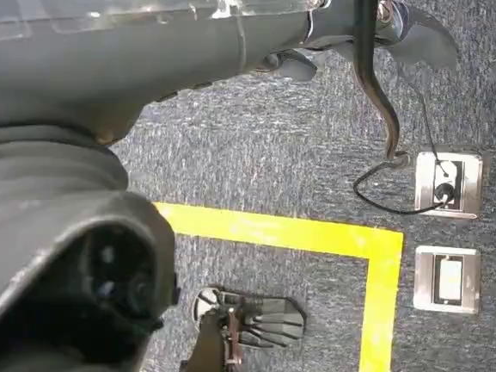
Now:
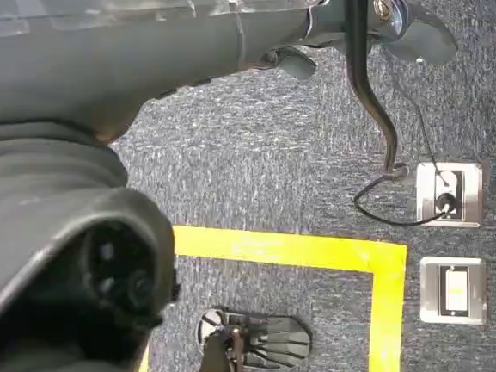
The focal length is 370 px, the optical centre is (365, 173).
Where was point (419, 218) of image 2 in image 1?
[417, 207]
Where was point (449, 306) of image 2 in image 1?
[442, 295]
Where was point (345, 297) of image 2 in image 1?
[341, 281]
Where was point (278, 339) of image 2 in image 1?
[273, 319]
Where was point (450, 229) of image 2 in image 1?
[447, 219]
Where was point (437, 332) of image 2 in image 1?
[429, 319]
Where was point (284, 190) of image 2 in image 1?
[284, 174]
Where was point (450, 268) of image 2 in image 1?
[446, 257]
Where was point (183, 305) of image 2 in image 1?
[180, 282]
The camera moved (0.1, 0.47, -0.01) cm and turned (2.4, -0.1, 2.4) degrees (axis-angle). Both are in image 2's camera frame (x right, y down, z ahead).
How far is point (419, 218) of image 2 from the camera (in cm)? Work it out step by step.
Match in image 1: (417, 207)
Lens distortion: small
Without the rotation = (417, 207) rotated by (-2.4, 0.1, -2.4) degrees = (420, 220)
Shift in y = 220 - 218 = 2 px, too small to triangulate
Depth ~ 68.6 cm
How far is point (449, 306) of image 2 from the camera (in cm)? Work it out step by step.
Match in image 1: (442, 295)
Lens distortion: small
Without the rotation = (442, 295) rotated by (-2.4, 0.1, -2.4) degrees = (449, 309)
Shift in y = 309 - 306 = 3 px, too small to triangulate
Depth ~ 66.8 cm
